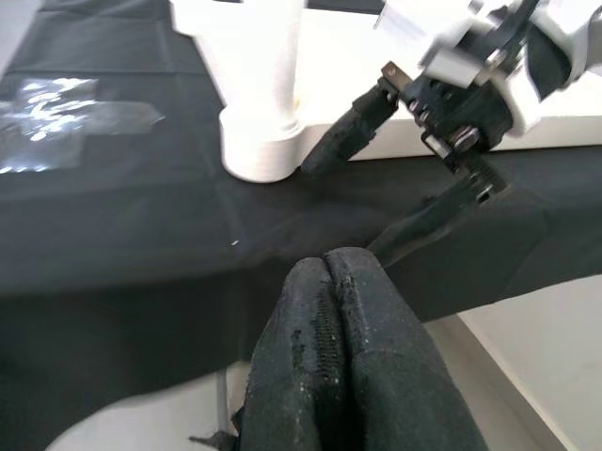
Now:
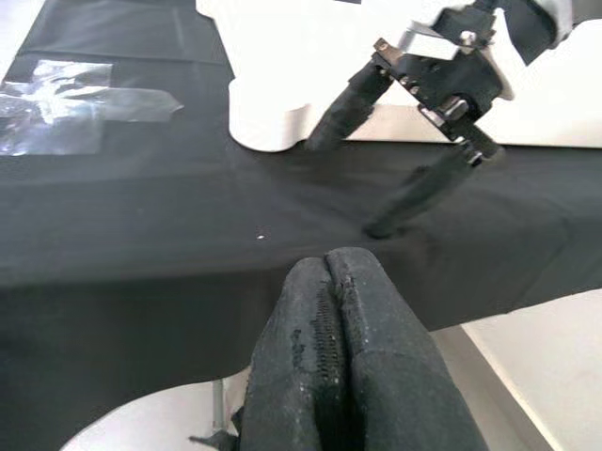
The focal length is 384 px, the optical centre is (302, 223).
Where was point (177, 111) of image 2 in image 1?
[158, 122]
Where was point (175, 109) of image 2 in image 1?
[156, 120]
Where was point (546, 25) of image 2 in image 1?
moved
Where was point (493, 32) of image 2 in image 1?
moved
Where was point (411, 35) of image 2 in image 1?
moved
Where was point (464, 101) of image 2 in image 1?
moved
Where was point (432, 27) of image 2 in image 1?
moved
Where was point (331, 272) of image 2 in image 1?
on the gripper
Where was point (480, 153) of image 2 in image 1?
moved
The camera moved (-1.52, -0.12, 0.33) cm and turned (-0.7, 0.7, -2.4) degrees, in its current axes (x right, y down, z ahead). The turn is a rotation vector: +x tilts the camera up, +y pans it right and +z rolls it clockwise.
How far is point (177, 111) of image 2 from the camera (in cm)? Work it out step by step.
In image 1: (158, 122)
Lens distortion: small
Without the rotation = (158, 122) rotated by (0.7, -0.7, 2.4) degrees = (157, 110)
Parallax in x = 157 - 177 = -20 px
Pixels from centre = 157 - 302 = -145 px
Depth = (focal length · move right - pixels from centre · move ahead) / parallax = (384 · (-1.52) - (-145) · 0.33) / (-20) = (-583.68 - (-47.85)) / (-20) = -535.83 / (-20) = 26.8 cm
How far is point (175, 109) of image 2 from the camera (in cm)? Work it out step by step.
In image 1: (156, 120)
Lens distortion: small
Without the rotation = (156, 120) rotated by (0.7, -0.7, 2.4) degrees = (155, 108)
Parallax in x = 155 - 175 = -20 px
Pixels from centre = 155 - 302 = -147 px
Depth = (focal length · move right - pixels from centre · move ahead) / parallax = (384 · (-1.52) - (-147) · 0.33) / (-20) = (-583.68 - (-48.51)) / (-20) = -535.17 / (-20) = 26.8 cm
